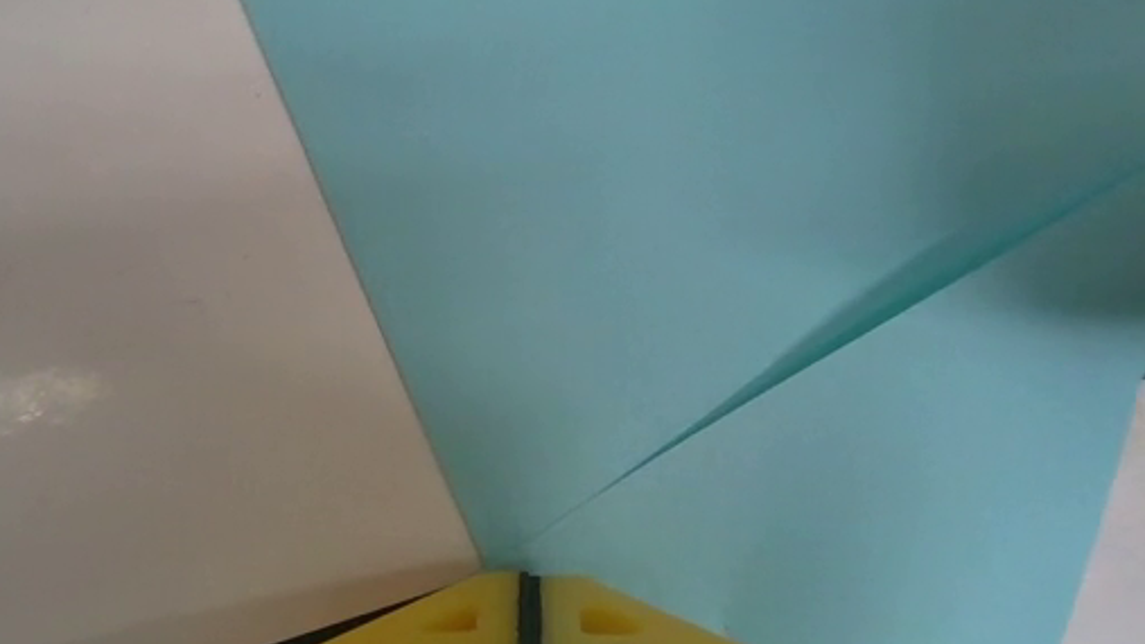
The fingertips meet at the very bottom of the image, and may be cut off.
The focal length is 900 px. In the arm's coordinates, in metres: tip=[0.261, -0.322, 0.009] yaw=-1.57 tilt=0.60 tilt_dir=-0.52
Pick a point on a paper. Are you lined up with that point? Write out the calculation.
Paper: pixel (705, 86)
Spot straight below the gripper: (523, 613)
Gap right in the picture ~ 0.022 m
Gap up in the picture ~ 0.059 m
Picture right, in the arm's axes = (cos(yaw), sin(yaw)) = (cos(-1.57), sin(-1.57)) = (0.001, -1.000)
Picture up, in the arm's axes = (-sin(yaw), cos(yaw)) = (1.000, 0.001)
Move = gap right * picture right + gap up * picture up = 0.022 * (0.001, -1.000) + 0.059 * (1.000, 0.001) = (0.059, -0.022) m
Goal = tip + move = (0.261, -0.322) + (0.059, -0.022) = (0.320, -0.344) m
Distance to move = sqrt(0.059**2 + (-0.022)**2) = 0.063 m
Lined up (within 0.02 m)? 0.063 >= 0.02, so no
